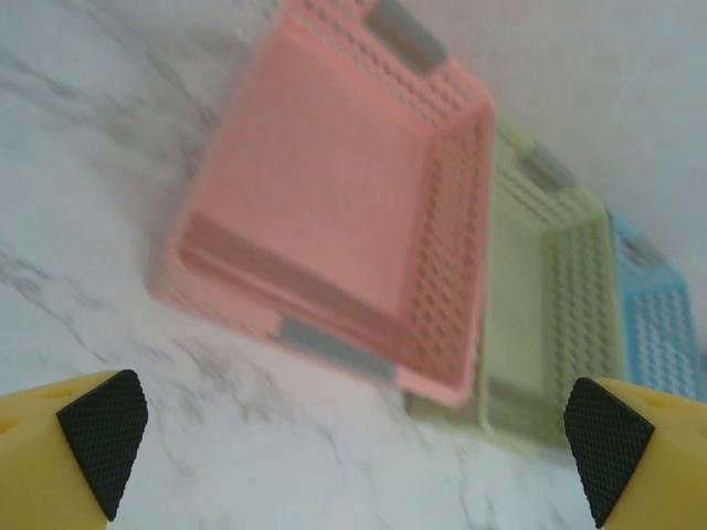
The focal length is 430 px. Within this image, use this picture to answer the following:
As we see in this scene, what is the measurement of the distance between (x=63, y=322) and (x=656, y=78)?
0.518m

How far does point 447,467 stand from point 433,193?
0.803 ft

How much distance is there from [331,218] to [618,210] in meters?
0.414

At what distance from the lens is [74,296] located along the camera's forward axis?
239 millimetres

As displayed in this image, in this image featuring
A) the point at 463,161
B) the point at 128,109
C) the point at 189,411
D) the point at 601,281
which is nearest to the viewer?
the point at 189,411

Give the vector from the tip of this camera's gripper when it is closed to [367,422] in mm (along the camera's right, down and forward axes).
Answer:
(11, 92, 235)

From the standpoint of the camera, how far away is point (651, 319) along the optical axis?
607 millimetres

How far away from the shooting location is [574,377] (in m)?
0.444

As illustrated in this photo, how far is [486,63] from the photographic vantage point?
1.440 feet

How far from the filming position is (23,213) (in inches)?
9.23

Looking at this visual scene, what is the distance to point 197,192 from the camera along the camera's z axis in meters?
0.210

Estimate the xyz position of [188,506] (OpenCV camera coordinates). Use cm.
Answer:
(-9.4, 13.9, 24.5)

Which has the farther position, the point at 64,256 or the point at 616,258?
the point at 616,258

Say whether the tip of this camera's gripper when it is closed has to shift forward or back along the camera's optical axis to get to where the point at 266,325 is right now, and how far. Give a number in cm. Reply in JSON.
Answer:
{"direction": "forward", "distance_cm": 11.7}

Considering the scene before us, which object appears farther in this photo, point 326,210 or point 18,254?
point 326,210

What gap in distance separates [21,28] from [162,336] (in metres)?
0.205

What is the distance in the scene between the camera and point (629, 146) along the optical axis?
1.542 feet

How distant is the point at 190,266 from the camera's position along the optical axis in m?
0.277

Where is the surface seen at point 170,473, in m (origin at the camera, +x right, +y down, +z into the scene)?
(-0.103, 0.120, 0.244)

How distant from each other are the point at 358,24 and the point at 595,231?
34.6cm

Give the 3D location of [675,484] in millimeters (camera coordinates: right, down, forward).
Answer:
(50, 34, 65)

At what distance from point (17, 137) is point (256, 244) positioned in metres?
0.151

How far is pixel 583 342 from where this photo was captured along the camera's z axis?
1.489ft

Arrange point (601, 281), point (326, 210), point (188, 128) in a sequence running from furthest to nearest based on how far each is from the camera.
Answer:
point (601, 281) > point (326, 210) > point (188, 128)

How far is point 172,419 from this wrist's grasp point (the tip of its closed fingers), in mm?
199

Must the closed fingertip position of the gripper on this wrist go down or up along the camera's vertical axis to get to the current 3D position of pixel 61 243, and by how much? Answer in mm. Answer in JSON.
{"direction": "up", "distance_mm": 41}

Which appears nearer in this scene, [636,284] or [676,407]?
[676,407]
